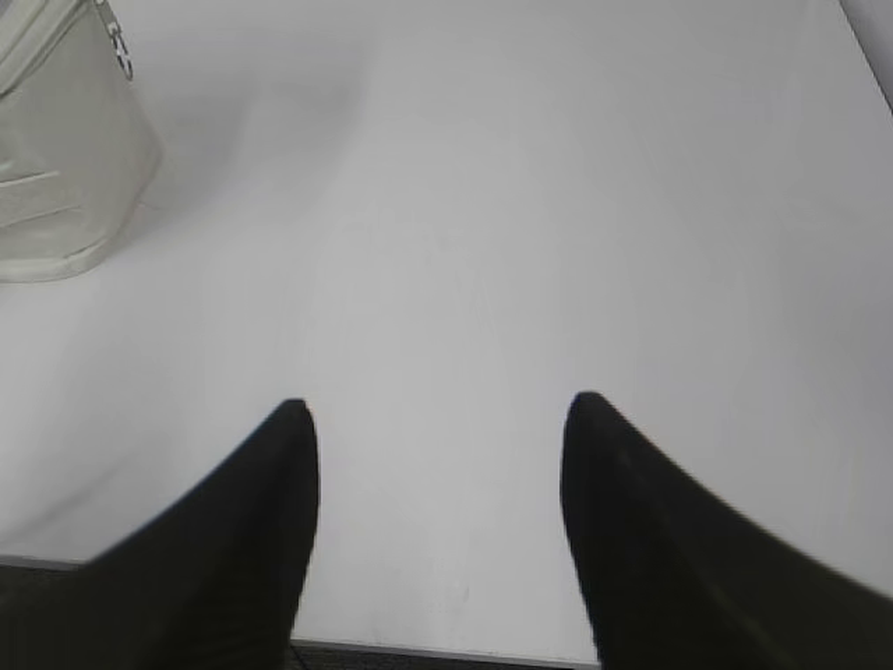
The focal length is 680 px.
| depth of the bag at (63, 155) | 344 millimetres |
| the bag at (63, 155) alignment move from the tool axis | left by 184 millimetres and up by 1 millimetre |
